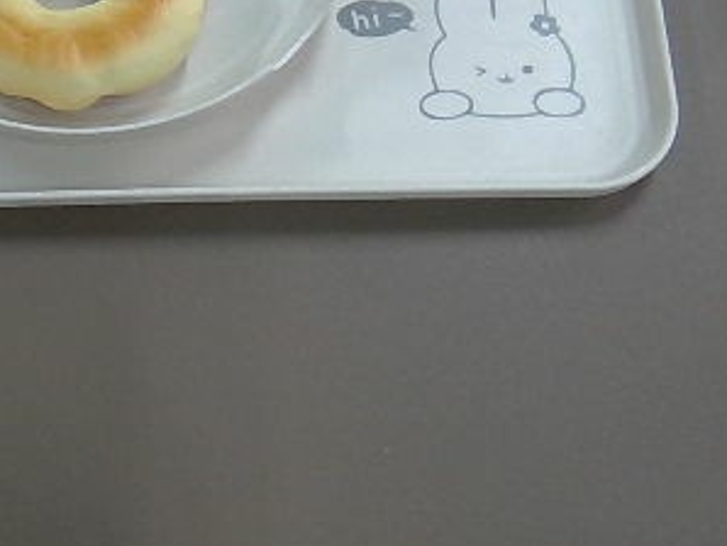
the spot at pixel (8, 298) z distance from camera: 38.5 centimeters
the spot at pixel (559, 59) range from camera: 44.2 centimeters
nearer to lens (the spot at pixel (545, 76) / the spot at pixel (91, 379)): the spot at pixel (91, 379)
the spot at pixel (630, 37) range from camera: 44.8 centimeters
the spot at pixel (96, 218) distance from viewpoint: 40.0 centimeters
lens-to-spot at pixel (93, 498) distance: 36.0 centimeters
